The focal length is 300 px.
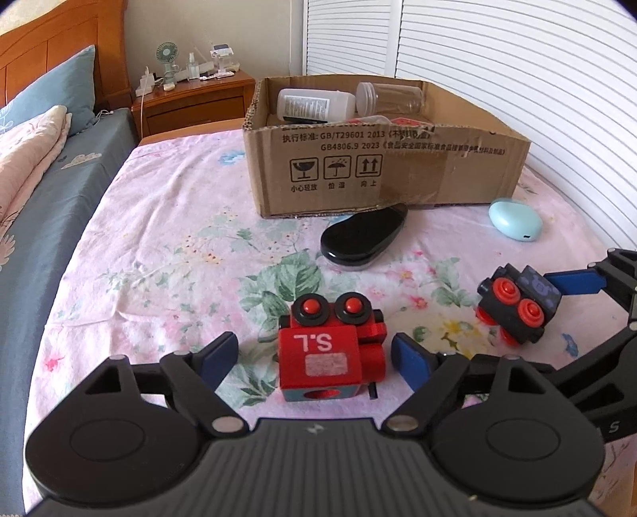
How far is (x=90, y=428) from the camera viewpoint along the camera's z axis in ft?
0.145

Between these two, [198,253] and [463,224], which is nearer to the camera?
[198,253]

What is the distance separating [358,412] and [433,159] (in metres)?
0.187

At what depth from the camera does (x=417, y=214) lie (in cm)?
23.9

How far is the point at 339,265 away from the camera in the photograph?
0.648 ft

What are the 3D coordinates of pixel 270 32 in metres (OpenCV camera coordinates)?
(-0.217, -1.136, 1.094)

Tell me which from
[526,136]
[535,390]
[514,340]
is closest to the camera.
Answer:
[535,390]

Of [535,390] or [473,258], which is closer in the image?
[535,390]

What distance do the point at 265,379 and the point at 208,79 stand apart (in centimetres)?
121.8

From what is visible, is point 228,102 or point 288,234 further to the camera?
point 228,102

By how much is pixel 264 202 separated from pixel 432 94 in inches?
12.83

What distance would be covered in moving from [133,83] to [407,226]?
1.387 m

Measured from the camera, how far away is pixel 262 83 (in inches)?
12.46

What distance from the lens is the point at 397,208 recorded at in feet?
0.744

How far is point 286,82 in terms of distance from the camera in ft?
1.156

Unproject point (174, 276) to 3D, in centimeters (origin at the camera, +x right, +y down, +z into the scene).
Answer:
(-9.7, 0.6, 18.9)

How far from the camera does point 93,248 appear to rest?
0.209 meters

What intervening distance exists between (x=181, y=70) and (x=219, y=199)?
1.187m

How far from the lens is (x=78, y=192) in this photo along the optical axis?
1.476 feet

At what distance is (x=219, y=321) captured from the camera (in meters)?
0.168

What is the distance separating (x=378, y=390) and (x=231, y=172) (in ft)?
0.810

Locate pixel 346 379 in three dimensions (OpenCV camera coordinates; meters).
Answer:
(0.014, 0.048, 0.119)

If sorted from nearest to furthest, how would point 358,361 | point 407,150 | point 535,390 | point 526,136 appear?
point 535,390 → point 358,361 → point 407,150 → point 526,136
